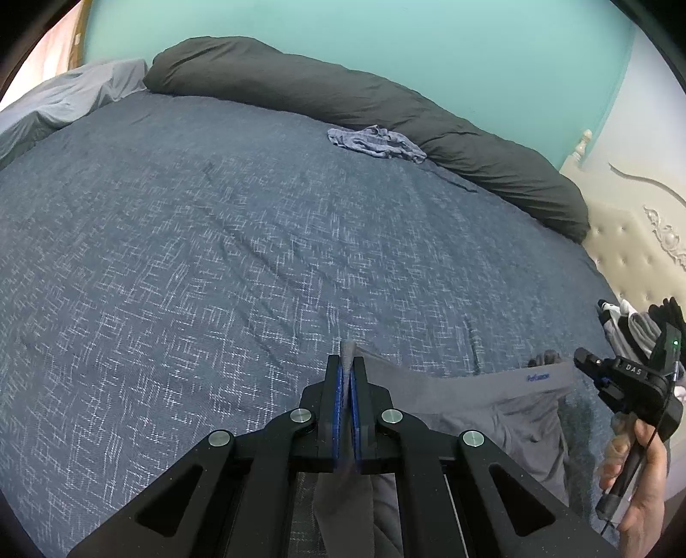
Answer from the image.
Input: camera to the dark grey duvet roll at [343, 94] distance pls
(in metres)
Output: Maybe 0.589 metres.
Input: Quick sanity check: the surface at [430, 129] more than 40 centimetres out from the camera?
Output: Yep
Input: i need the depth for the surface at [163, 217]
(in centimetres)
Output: Estimated at 22.3 centimetres.
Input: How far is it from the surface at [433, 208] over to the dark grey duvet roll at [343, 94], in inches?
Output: I get 17.5 inches.
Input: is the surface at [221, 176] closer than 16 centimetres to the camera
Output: Nope
